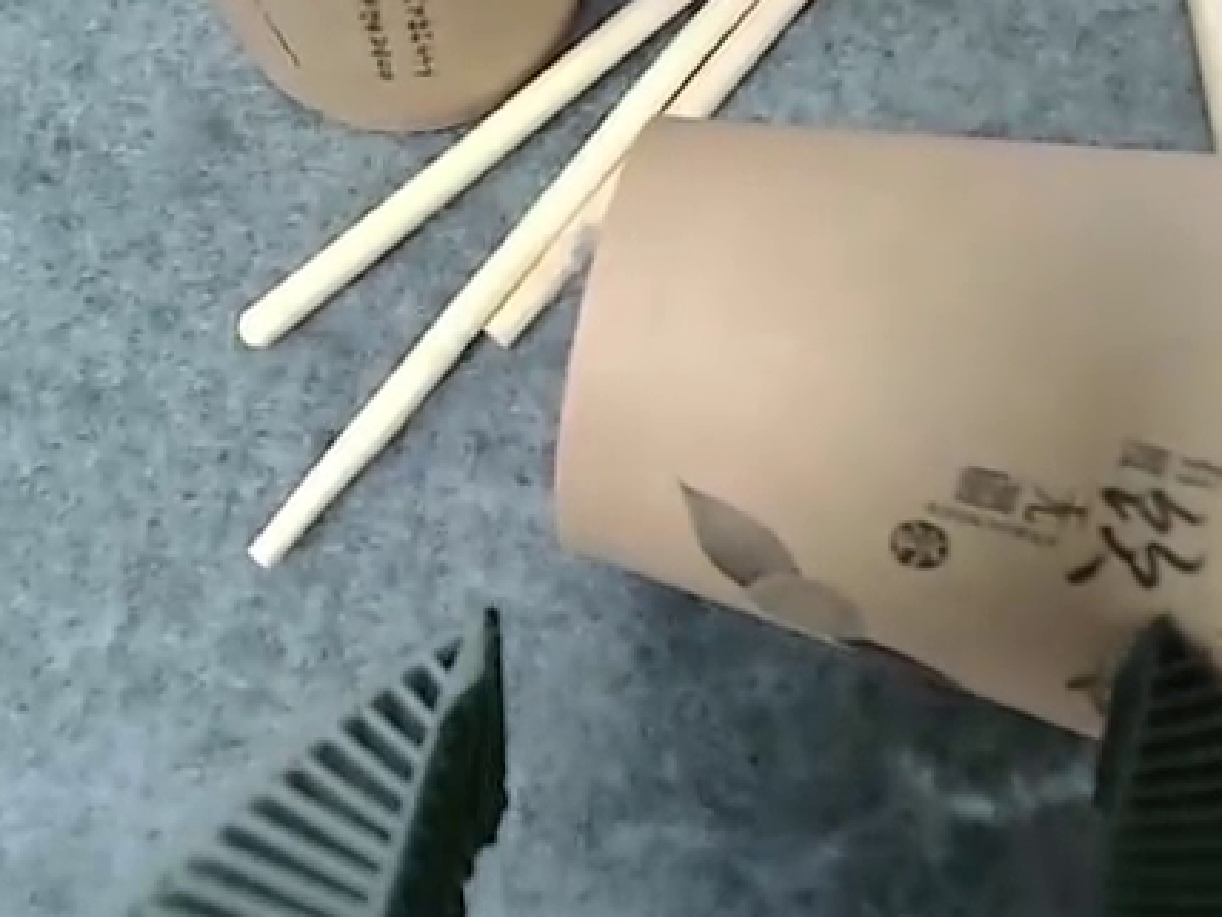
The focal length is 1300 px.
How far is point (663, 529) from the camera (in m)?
0.132
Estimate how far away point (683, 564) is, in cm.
13.5
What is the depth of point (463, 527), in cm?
16.7
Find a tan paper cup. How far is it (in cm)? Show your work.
Location: (969, 407)
Edges: (1046, 719), (1070, 148)
Span in the image = sqrt((1070 - 1046)^2 + (719 - 148)^2) = 572 px
True span ≈ 5.6 cm
Depth = focal length * true span / span in the image = 1300 * 5.6 / 572 = 12.7 cm
